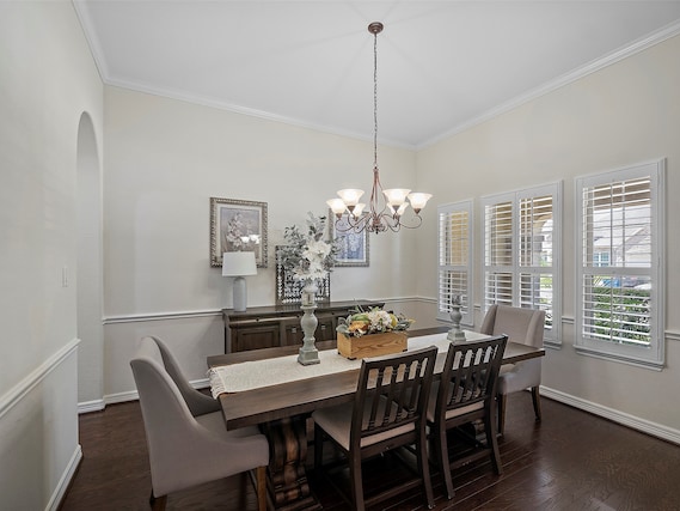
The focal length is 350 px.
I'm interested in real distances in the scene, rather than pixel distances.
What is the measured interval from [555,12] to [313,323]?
2844 millimetres

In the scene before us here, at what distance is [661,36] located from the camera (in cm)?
278

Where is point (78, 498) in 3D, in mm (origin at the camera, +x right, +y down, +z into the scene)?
(-1589, 1473, 2119)

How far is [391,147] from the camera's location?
207 inches

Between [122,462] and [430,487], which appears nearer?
[430,487]

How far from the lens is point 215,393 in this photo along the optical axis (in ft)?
6.30

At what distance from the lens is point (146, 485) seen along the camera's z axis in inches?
88.1

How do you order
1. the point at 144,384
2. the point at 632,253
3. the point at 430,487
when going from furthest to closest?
1. the point at 632,253
2. the point at 430,487
3. the point at 144,384

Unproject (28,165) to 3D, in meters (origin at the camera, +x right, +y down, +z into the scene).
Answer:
(-1.49, -0.43, 1.67)

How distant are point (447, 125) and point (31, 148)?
4.33 m

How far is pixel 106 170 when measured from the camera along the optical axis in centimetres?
347

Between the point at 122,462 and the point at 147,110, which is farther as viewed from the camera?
the point at 147,110

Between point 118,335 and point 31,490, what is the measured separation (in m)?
1.98

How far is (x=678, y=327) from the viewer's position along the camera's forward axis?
2699 millimetres

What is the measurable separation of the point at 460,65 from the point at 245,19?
6.33ft

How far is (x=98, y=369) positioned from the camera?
3.29 m

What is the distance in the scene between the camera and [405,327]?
8.25ft

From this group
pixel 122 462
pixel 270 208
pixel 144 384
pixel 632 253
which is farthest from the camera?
pixel 270 208

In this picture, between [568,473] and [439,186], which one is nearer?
[568,473]

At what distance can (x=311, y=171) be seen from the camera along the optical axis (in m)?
4.59

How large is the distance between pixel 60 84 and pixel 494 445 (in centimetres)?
363

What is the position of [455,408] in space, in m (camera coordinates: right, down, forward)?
(0.75, 0.99, 2.24)

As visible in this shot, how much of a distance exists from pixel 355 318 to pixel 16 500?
189cm
